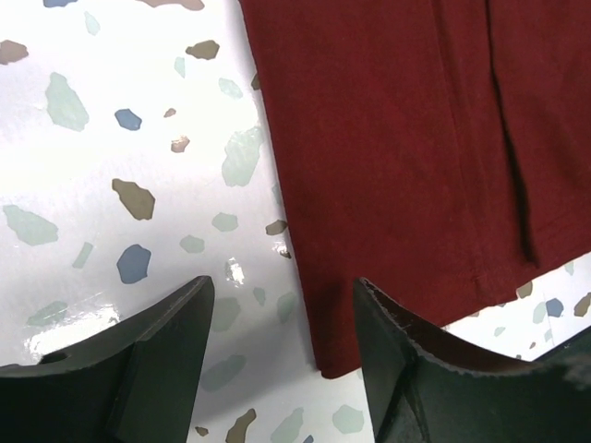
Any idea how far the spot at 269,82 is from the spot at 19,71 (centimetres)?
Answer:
~9.0cm.
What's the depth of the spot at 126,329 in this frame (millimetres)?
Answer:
~89mm.
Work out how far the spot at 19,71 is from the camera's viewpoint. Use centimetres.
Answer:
~12.6cm.
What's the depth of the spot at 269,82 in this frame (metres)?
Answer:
~0.153m.
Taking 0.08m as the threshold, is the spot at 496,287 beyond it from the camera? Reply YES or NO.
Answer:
YES.
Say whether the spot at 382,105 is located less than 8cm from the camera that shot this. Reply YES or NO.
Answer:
NO.
